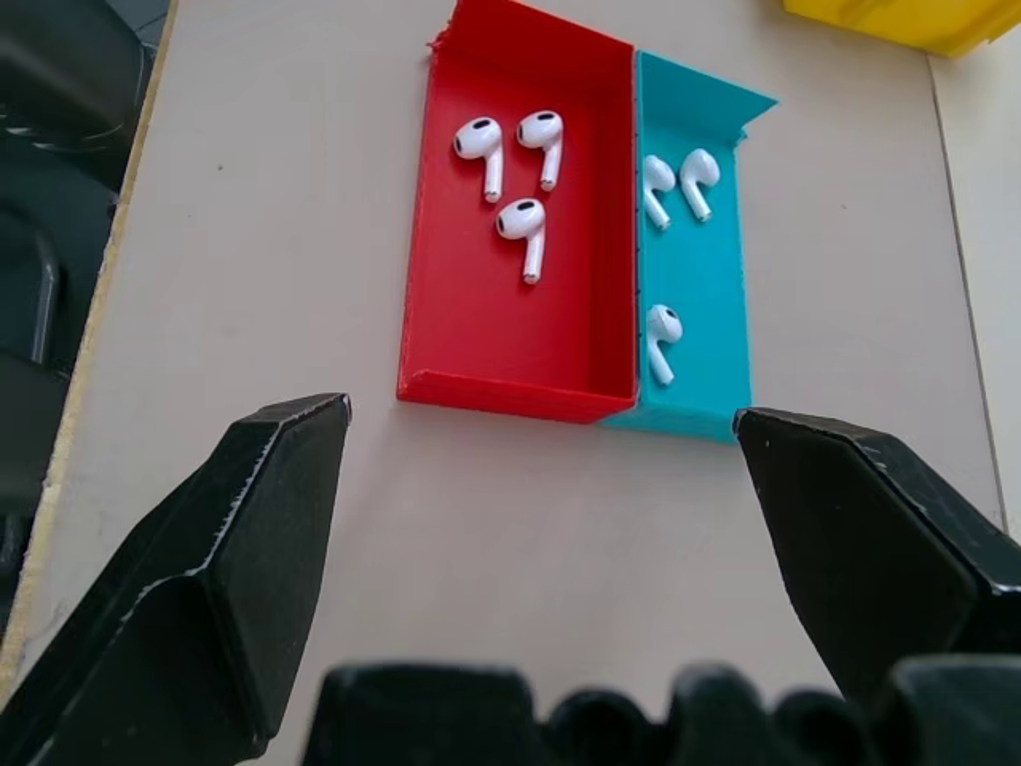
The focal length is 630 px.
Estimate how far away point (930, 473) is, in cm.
6.9
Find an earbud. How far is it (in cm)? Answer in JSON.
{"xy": [480, 139], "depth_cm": 23.5}
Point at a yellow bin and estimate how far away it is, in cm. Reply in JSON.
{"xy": [948, 27], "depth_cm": 36.5}
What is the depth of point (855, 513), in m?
0.073
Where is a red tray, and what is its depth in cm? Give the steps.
Position in the image: (498, 343)
Edges: (416, 199), (634, 219)
Apparent span = sqrt((634 - 416)^2 + (219 - 199)^2) = 219 px
Actual span ≈ 8.0 cm
Depth = focal length * actual span / apparent span = 630 * 8.0 / 219 = 23.0 cm
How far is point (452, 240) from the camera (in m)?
0.232
